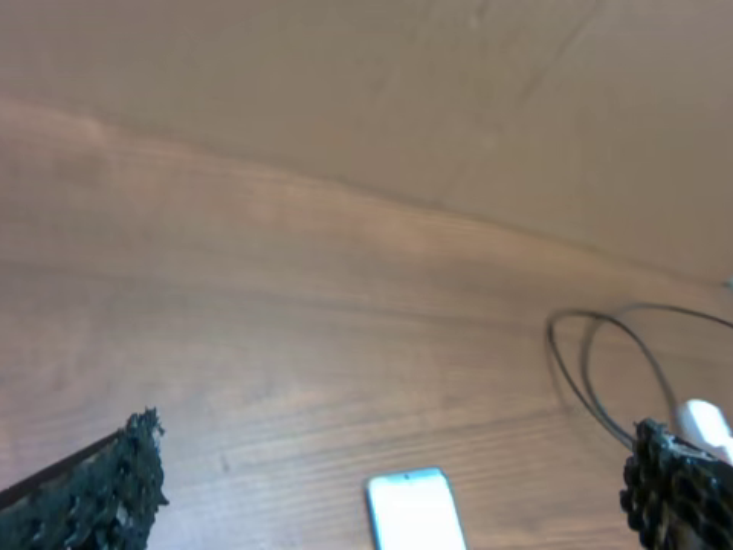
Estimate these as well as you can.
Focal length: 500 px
For the gripper to line up with the phone, what vertical move in the gripper's own frame is needed? Use a full sentence. Aligning the fingers with the phone, as seen in the wrist camera, takes a vertical move of 261 mm down.
what's the forward distance to the phone from the fingertips along the gripper's pointing direction
Use a full sentence. Moving straight along its axis, the tool tip reaches the level of the phone after 209 mm.
